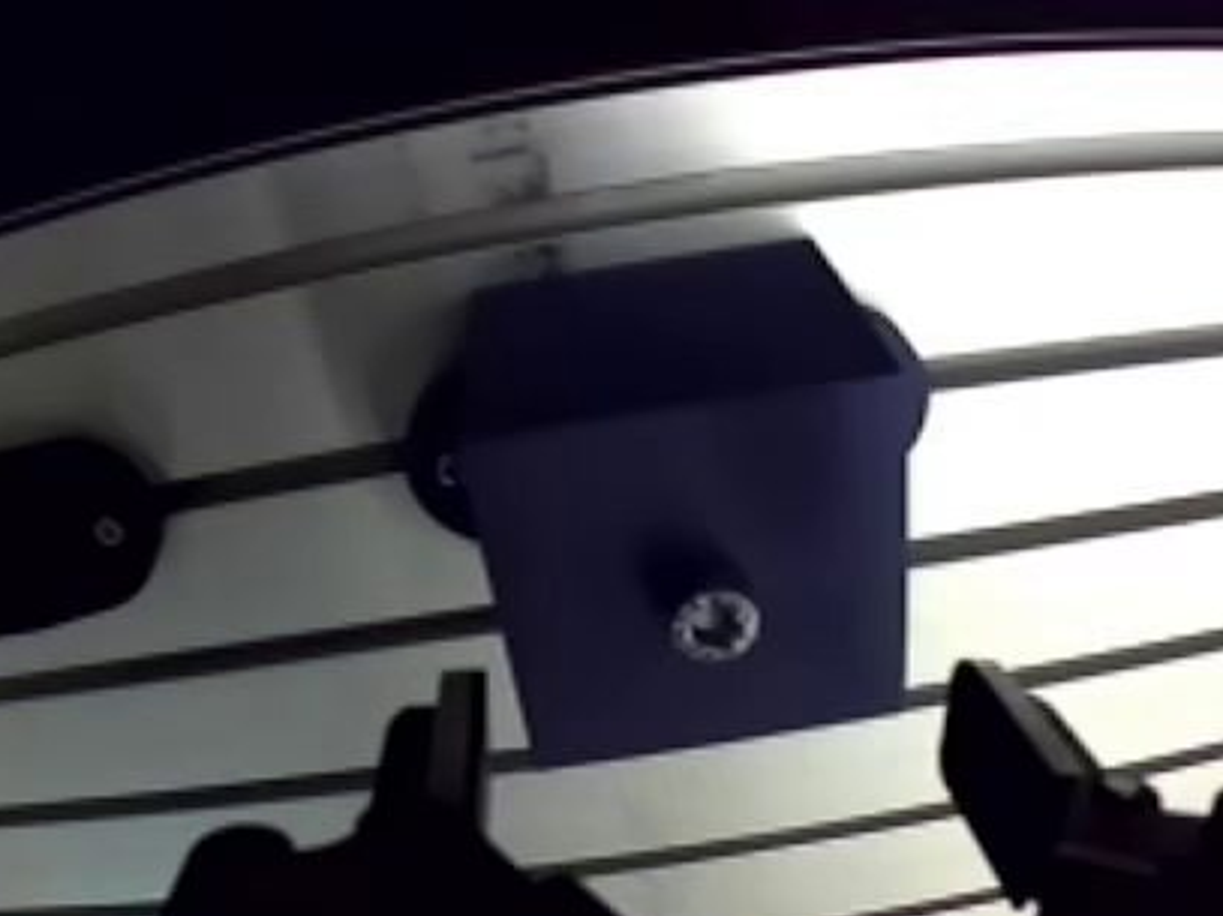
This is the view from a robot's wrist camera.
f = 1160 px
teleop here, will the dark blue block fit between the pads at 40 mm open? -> No
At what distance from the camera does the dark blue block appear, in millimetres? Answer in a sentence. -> From where the picture was taken, the dark blue block is about 186 mm away.
